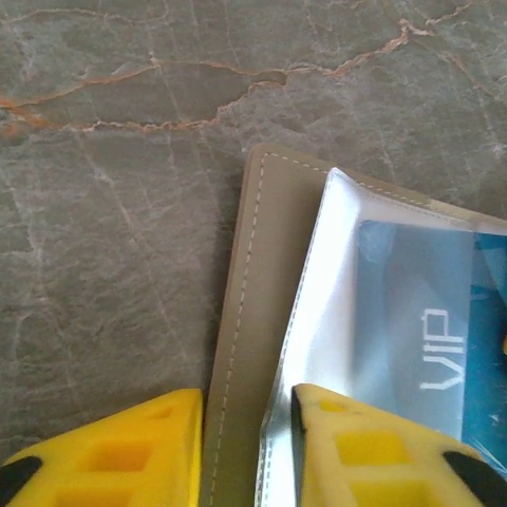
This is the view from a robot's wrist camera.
(1) In the camera on the hand, the blue VIP credit card seen at (442,293) is how much up or down from the gripper center line?
Solution: up 0.6 inches
(2) The blue VIP credit card seen at (442,293) is on the left or the right of the end effector?
Solution: right
(3) Still short of the blue VIP credit card seen at (442,293) after the jaws advance 0.44 inches straight ahead? Write 1 for yes and 0 for no.
Solution: 1
